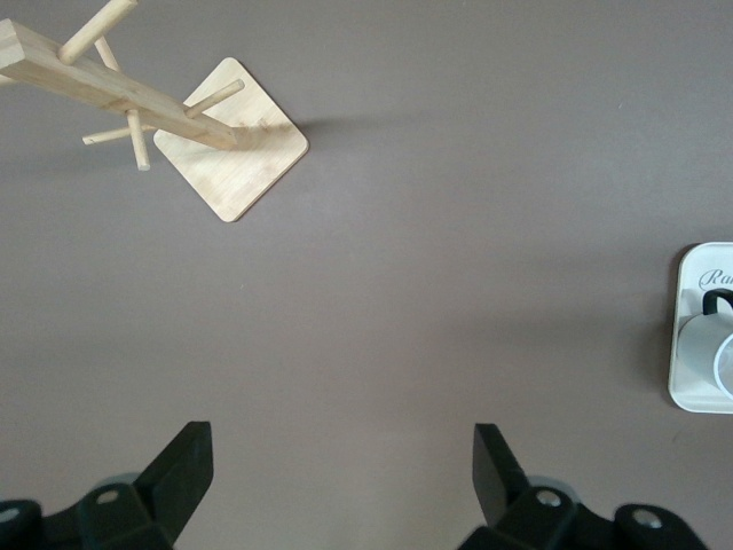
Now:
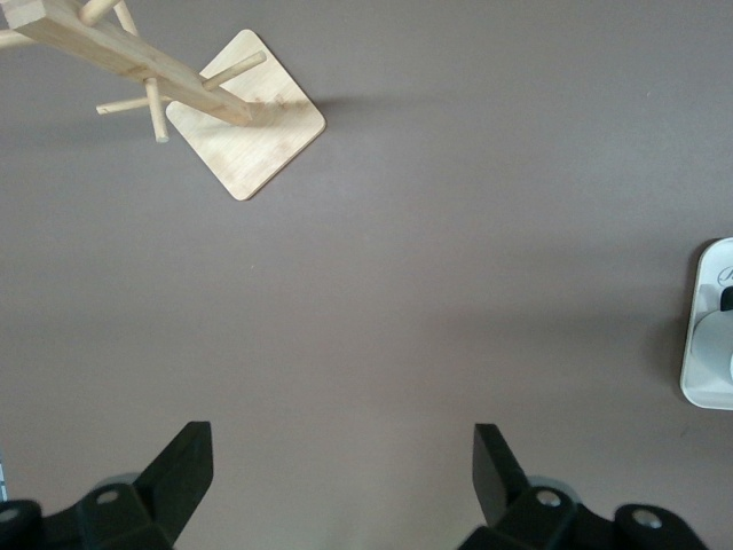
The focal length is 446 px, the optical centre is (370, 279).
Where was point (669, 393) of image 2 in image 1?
[658, 398]
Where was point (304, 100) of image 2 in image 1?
[286, 123]
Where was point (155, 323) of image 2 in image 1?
[147, 346]
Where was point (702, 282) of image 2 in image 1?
[684, 287]
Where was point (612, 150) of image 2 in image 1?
[588, 161]
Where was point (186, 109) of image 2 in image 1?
[172, 136]
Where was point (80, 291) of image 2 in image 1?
[73, 317]
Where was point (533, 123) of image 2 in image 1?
[510, 137]
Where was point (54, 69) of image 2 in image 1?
[43, 101]
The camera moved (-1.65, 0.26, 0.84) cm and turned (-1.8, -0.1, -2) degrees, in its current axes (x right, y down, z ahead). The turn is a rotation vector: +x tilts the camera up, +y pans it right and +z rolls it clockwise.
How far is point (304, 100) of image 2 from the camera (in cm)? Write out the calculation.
Same point in image 1: (286, 123)
Lens distortion: small
With the camera's turn undone = (286, 123) rotated by (1.8, 0.1, 2) degrees = (292, 104)
Disparity in x = 292 − 304 = -12 px
Pixels from centre = 292 − 370 = -78 px
Depth = (focal length × move right − pixels from centre × move ahead) / disparity = (446 × (-1.65) − (-78) × 0.84) / (-12) = (-735.9 − (-65.52)) / (-12) = -670.38 / (-12) = 55.9 cm
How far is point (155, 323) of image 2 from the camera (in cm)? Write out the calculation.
Same point in image 1: (147, 346)
Lens distortion: small
With the camera's turn undone = (147, 346) rotated by (1.8, 0.1, 2) degrees = (147, 324)
Disparity in x = 147 − 155 = -8 px, too small to triangulate
Depth by eye ≈ 64.9 cm
